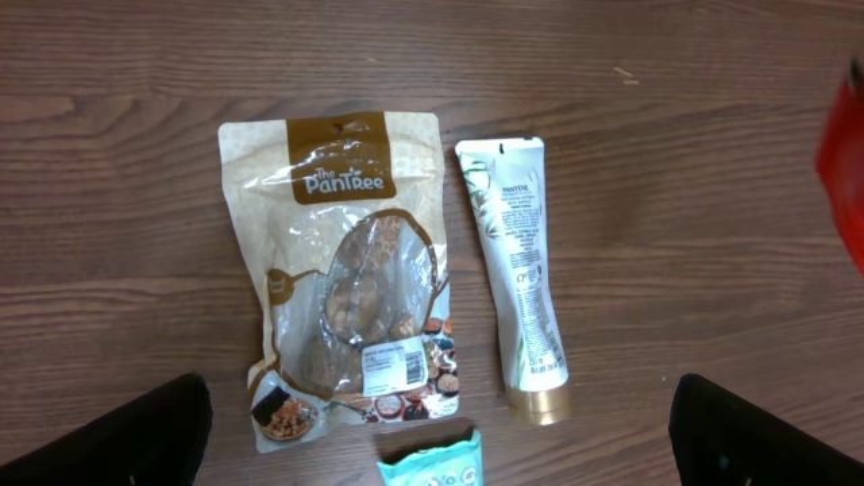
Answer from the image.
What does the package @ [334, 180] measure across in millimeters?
approx. 132 mm
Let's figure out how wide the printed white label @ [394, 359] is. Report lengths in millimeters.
approx. 46 mm
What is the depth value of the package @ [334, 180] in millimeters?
approx. 296 mm
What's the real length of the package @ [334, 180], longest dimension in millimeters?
approx. 217 mm
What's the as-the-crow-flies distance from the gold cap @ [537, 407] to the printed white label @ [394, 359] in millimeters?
approx. 107 mm
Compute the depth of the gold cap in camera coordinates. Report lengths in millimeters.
approx. 310 mm
